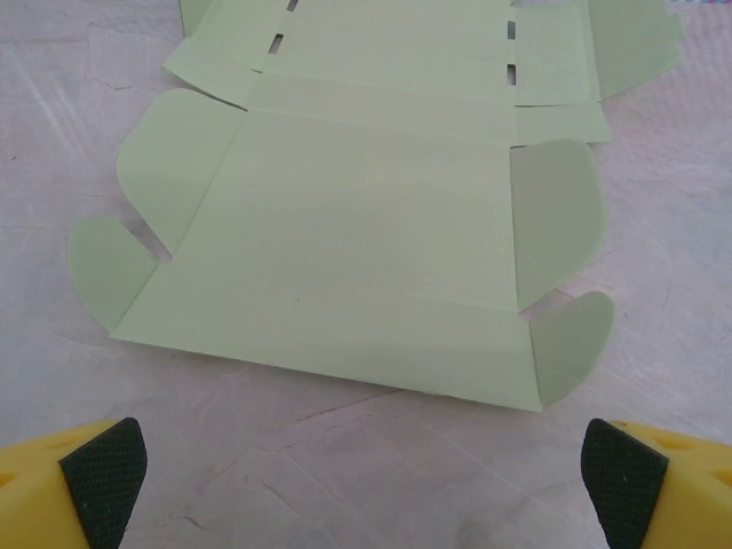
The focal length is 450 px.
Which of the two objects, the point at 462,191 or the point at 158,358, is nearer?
the point at 158,358

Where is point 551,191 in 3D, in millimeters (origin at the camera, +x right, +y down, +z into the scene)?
(93, -41, 215)

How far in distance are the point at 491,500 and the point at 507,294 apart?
0.254 feet

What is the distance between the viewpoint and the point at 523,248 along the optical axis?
7.61 inches

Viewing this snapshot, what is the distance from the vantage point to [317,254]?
0.186m

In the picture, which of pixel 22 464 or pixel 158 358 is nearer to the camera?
pixel 22 464

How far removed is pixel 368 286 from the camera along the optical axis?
7.02 inches

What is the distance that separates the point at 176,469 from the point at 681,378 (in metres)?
0.175

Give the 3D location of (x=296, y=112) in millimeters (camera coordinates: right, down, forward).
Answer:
(-34, -89, 243)

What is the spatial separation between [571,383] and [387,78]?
0.199 m

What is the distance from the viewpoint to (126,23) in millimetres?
293

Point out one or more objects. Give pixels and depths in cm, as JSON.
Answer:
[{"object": "paper box", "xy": [366, 229], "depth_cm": 19.6}]

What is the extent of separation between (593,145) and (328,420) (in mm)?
200

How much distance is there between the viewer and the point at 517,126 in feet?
0.802

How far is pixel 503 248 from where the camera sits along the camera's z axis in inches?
7.59

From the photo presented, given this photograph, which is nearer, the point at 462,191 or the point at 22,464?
the point at 22,464

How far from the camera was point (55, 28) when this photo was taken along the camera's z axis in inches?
11.24

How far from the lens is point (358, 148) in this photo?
0.228m
